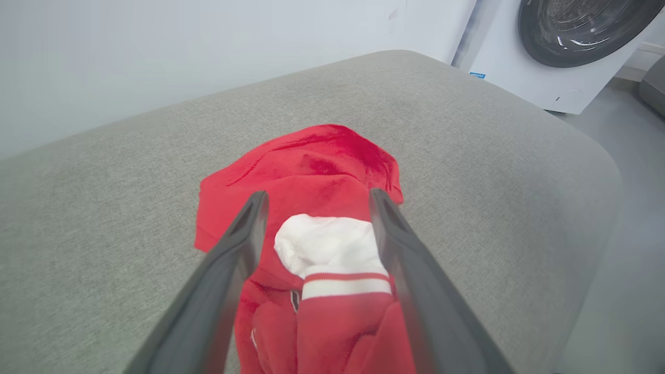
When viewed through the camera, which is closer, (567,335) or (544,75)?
(567,335)

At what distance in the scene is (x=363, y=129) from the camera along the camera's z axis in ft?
1.090

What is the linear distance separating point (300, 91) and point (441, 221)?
0.939 ft

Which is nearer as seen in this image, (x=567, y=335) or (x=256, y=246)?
(x=256, y=246)

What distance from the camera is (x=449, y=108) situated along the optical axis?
0.397 metres

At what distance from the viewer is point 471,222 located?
25.5cm

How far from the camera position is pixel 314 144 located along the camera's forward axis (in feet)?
0.789

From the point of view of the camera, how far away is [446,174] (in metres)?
0.294

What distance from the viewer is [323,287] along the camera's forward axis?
13.6 centimetres

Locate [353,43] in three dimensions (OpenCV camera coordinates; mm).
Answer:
(63, -382, 712)

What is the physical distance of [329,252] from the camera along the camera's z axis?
0.519ft

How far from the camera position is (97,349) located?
154 mm

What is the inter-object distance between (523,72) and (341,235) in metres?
1.327

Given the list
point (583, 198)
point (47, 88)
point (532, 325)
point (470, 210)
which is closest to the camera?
point (532, 325)

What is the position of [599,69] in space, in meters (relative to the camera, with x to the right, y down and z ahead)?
(1.165, -0.474, 1.031)

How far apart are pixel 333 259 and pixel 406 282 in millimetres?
87

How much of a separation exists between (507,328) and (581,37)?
51.16 inches

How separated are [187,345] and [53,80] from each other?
1.818ft

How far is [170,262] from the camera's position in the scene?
0.643ft

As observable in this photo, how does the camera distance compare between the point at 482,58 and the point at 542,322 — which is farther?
the point at 482,58

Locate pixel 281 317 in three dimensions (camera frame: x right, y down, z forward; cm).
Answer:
(-2.8, 7.8, 14.3)

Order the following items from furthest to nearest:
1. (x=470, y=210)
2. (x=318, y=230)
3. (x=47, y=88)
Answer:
(x=47, y=88) > (x=470, y=210) > (x=318, y=230)

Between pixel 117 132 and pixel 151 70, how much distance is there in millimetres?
202
